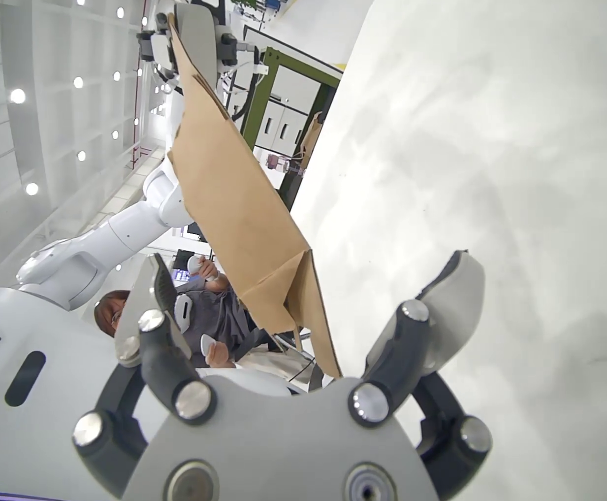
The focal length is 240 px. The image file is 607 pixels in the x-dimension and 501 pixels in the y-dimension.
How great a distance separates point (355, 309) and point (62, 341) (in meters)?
0.445

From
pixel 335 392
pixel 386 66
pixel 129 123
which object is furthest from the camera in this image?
pixel 129 123

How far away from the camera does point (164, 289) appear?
9.8cm

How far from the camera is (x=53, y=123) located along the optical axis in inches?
133.12

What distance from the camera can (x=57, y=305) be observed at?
342 millimetres

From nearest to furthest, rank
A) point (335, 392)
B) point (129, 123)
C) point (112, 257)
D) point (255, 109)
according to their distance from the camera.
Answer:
1. point (335, 392)
2. point (112, 257)
3. point (255, 109)
4. point (129, 123)

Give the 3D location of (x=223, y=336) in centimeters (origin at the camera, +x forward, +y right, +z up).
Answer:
(92.2, -31.8, -33.7)

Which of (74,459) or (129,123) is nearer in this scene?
(74,459)

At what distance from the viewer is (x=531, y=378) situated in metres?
0.176

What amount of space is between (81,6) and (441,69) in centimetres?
624.9

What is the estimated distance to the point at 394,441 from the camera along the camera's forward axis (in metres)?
0.053

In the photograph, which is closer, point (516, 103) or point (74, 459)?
point (516, 103)

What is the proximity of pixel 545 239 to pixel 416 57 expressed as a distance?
31.7cm

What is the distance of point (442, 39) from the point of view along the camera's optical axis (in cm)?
28.0

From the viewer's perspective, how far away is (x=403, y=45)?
1.131ft

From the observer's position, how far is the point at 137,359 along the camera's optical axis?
0.077m

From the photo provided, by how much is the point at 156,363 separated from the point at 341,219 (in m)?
0.430

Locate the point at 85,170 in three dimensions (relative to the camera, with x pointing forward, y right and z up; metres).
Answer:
(4.454, -4.698, 1.712)

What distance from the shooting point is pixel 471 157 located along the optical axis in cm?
24.2

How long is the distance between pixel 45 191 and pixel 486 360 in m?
6.010

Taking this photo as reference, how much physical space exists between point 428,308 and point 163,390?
8.3 cm

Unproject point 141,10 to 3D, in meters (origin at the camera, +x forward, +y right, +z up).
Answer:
(4.457, -3.822, 5.646)

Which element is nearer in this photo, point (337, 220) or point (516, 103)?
point (516, 103)
